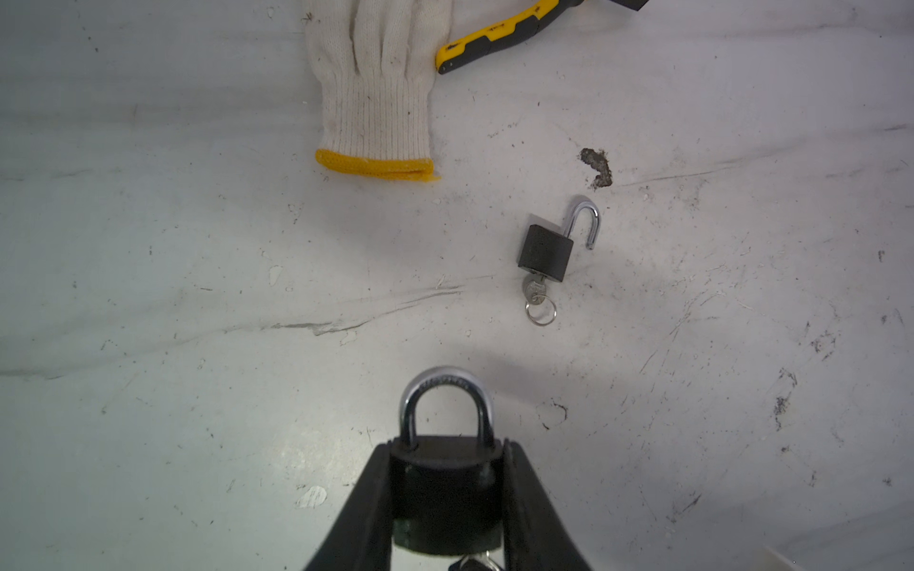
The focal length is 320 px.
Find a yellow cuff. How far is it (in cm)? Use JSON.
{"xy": [417, 169], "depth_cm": 19.5}
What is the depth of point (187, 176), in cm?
18.0
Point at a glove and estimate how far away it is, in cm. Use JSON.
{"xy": [372, 42], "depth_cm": 18.3}
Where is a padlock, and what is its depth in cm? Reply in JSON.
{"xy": [445, 470], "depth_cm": 7.9}
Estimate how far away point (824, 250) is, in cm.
28.0
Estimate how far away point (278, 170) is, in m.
0.190
